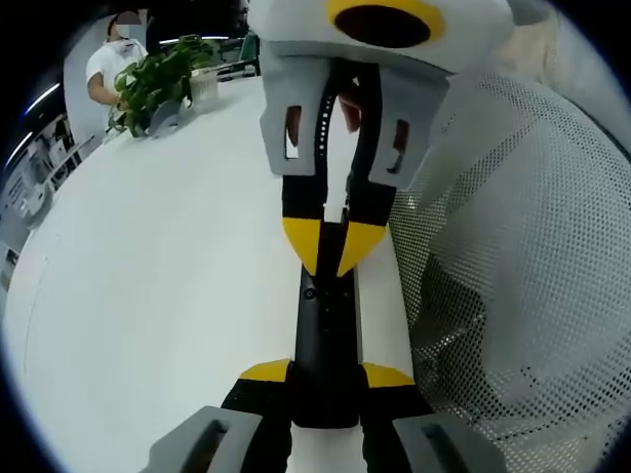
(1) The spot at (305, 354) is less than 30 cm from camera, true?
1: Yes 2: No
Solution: 1
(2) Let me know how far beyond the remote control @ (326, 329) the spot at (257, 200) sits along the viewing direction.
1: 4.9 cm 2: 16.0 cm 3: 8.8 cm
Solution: 3
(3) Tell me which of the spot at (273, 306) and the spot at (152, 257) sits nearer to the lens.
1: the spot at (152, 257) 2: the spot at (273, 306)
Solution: 2
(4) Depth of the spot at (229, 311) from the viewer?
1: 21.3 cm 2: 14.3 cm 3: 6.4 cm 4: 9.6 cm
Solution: 2
